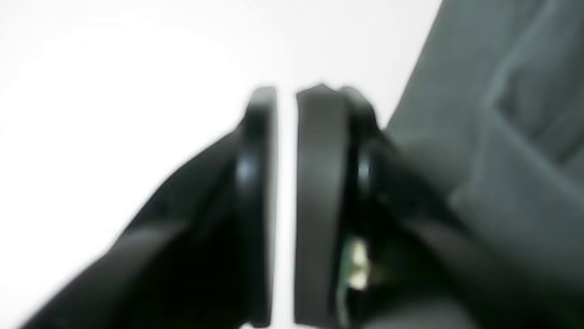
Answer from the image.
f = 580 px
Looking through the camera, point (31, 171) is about 0.16 metres away.
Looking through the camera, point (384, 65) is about 0.16 metres away.
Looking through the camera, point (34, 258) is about 0.16 metres away.
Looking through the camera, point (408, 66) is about 0.16 metres away.
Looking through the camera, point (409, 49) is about 0.16 metres away.
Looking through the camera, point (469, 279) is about 0.07 metres away.
